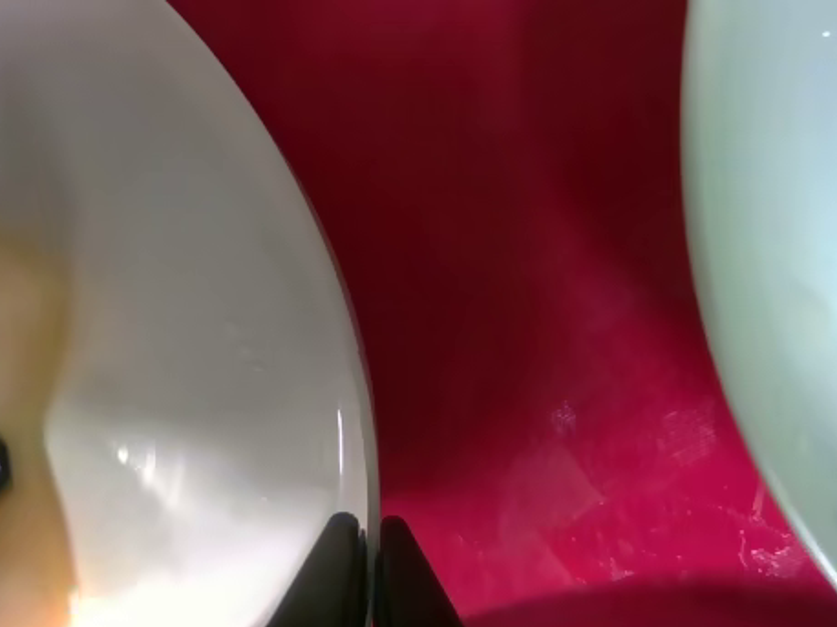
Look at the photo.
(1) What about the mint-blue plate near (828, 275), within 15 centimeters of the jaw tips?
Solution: Yes.
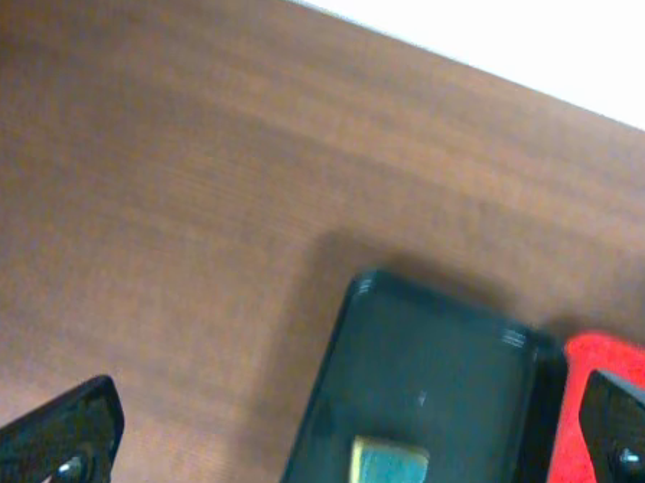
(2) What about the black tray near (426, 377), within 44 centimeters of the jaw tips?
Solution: Yes.
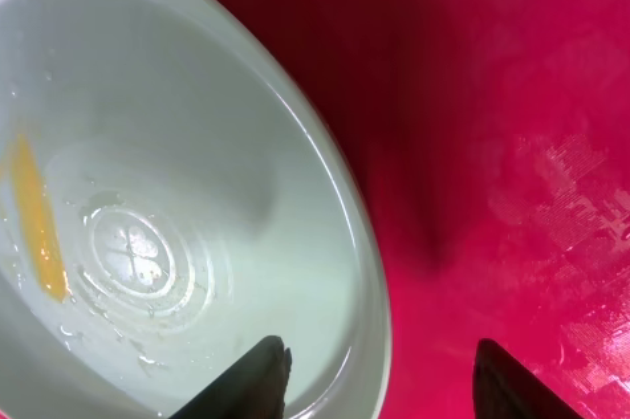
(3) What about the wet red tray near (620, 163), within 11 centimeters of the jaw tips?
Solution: Yes.
